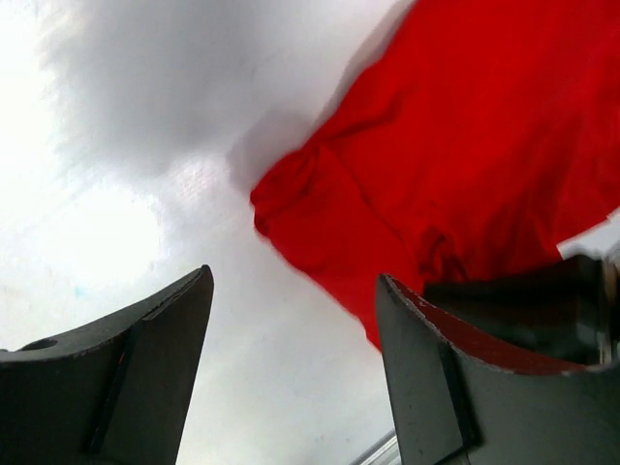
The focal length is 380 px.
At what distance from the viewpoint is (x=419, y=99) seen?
0.216m

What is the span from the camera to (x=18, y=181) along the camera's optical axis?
16.6 cm

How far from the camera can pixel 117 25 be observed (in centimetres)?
15.3

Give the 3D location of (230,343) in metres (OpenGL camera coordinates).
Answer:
(-0.054, -0.075, -0.261)

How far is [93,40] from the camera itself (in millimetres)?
152

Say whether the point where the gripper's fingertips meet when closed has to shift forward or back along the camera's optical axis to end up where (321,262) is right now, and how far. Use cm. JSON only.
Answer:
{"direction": "forward", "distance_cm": 8.6}

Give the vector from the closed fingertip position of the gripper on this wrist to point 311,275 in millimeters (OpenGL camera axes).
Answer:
(8, -8, -89)

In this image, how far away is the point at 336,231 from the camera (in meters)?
0.235

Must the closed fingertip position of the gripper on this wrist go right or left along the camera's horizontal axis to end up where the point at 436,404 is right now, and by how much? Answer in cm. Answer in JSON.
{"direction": "right", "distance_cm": 3.3}

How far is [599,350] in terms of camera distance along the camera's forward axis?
19.1cm

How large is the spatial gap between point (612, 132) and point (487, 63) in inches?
6.10

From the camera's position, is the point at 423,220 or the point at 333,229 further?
the point at 423,220

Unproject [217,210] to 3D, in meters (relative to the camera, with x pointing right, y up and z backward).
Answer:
(-0.051, 0.014, -0.211)

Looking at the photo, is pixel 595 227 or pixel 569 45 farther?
pixel 595 227

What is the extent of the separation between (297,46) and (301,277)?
0.142m

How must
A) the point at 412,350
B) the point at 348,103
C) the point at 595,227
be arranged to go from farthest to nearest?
the point at 595,227 → the point at 348,103 → the point at 412,350

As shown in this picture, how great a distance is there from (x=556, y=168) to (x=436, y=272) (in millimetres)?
121

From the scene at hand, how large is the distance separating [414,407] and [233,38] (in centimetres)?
16.6

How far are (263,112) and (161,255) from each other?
0.314 feet

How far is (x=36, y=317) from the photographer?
0.649ft

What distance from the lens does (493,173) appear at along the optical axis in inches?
10.53

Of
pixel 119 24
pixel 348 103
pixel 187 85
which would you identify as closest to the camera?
pixel 119 24

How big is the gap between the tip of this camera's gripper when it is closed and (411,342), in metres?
0.061

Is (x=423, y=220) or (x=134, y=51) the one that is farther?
(x=423, y=220)

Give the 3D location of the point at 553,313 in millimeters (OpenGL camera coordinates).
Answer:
(136, -44, -209)

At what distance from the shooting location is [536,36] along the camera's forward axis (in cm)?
22.1

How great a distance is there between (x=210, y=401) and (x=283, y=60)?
0.239 meters
